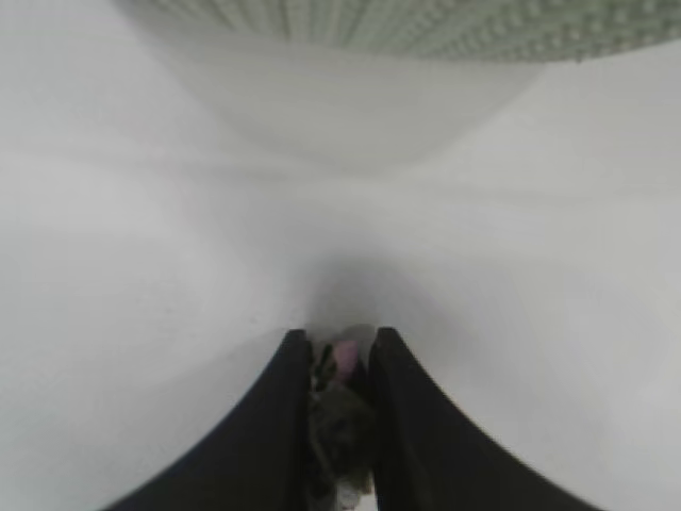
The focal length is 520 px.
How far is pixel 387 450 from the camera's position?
9.2 centimetres

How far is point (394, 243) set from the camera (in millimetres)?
126

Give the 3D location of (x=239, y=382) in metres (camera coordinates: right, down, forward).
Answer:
(-0.024, 0.035, 0.125)

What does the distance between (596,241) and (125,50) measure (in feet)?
0.396

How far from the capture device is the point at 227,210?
12.3cm

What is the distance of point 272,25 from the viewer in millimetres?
120

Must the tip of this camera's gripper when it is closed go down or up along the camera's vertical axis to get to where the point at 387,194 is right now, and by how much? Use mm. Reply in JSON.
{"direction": "up", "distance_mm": 35}

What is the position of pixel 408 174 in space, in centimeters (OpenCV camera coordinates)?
(1.6, -1.5, 12.6)

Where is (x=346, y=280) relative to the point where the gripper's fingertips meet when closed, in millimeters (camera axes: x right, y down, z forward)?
(2, -14, 5)

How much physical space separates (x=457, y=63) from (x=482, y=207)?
35mm

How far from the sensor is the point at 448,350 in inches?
5.07

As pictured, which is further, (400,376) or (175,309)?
(175,309)

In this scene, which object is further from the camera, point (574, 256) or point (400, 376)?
point (574, 256)

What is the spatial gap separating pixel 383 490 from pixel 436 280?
5.0 centimetres

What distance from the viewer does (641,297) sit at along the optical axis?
13.2 cm

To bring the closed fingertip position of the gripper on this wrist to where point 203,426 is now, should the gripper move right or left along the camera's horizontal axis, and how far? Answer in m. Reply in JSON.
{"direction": "left", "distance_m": 0.032}

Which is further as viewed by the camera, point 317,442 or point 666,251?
point 666,251

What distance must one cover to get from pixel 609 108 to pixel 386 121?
0.055 m

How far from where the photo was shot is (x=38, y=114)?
4.65 inches

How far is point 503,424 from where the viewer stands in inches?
5.15

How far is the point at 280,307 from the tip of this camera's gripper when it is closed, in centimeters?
1.6

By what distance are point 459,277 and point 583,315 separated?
3.3 cm

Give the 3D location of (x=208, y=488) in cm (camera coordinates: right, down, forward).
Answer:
(-1.6, 3.0, 6.3)

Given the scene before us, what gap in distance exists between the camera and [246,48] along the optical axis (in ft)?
0.397

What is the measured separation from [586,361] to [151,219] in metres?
0.112
